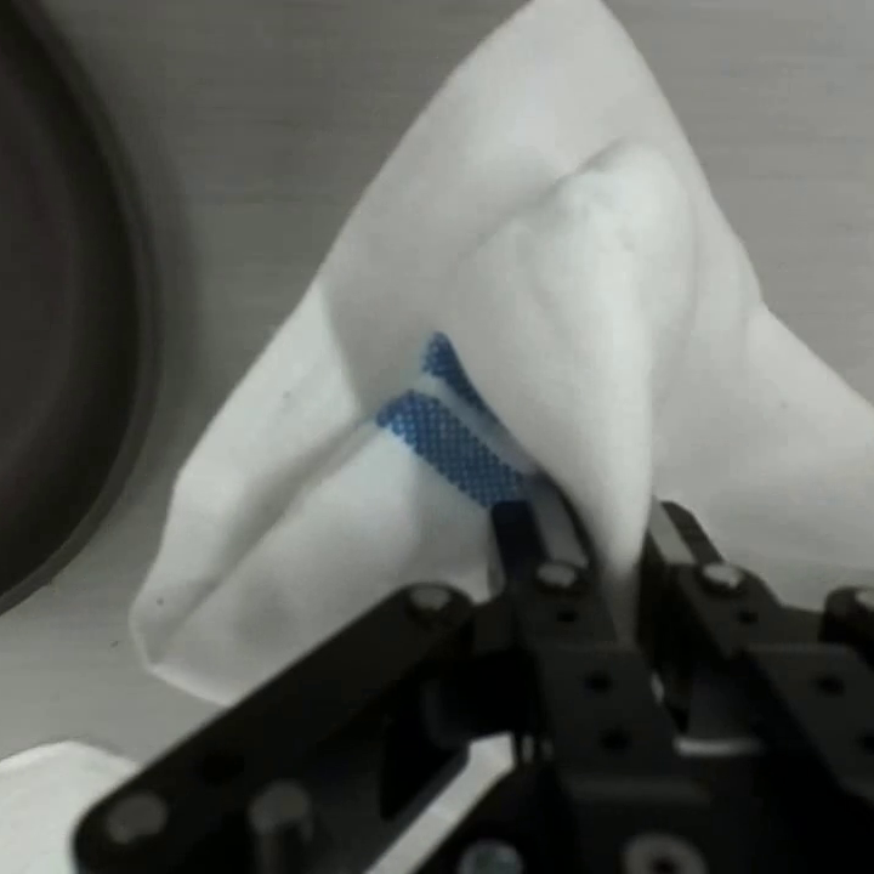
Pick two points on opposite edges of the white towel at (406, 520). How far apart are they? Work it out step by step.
Actual span: about 13.6 cm
Edges: (182, 687), (750, 267)
Span in pixels = sqrt((750 - 182)^2 + (687 - 267)^2) = 706 px
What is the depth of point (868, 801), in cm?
8.1
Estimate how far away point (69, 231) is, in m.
0.339
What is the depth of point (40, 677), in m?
0.453
